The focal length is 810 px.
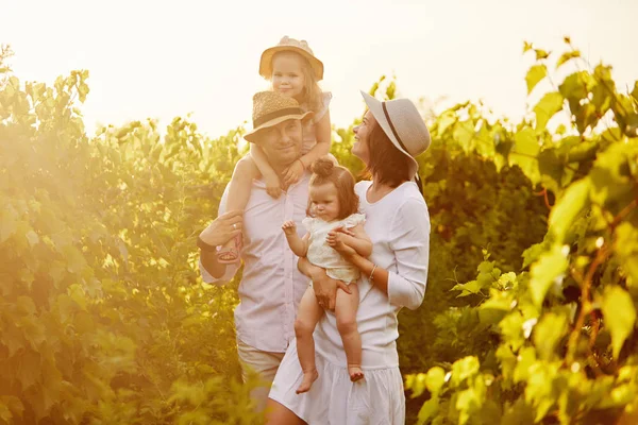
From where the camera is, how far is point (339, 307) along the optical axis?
121 inches

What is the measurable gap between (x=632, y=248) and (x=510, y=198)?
22.6ft

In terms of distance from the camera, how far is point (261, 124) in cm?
375

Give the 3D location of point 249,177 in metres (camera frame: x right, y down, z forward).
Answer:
(-0.33, -0.17, 3.86)

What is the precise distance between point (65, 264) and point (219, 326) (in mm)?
2085

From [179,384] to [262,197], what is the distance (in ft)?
6.02

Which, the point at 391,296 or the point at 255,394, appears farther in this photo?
the point at 255,394

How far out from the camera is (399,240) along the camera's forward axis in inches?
122

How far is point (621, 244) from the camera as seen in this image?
4.36ft

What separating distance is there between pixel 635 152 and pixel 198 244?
104 inches

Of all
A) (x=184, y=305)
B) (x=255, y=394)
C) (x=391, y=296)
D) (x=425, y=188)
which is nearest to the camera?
(x=391, y=296)

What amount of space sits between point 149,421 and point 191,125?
3042 mm

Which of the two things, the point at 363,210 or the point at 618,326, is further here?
the point at 363,210

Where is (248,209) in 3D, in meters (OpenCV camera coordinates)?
(-0.34, -0.01, 3.83)

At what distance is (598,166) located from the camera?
1313mm

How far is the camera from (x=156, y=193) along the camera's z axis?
4.89m

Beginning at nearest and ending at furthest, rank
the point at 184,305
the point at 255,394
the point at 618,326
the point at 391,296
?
the point at 618,326 < the point at 391,296 < the point at 255,394 < the point at 184,305

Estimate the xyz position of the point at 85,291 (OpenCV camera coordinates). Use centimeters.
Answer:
(-98, 33, 338)

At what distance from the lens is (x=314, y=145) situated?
4023 millimetres

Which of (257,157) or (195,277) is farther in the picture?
(195,277)

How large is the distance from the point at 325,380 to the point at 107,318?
1.29 metres

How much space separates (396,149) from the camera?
3.22 m

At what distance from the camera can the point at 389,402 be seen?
3113 mm
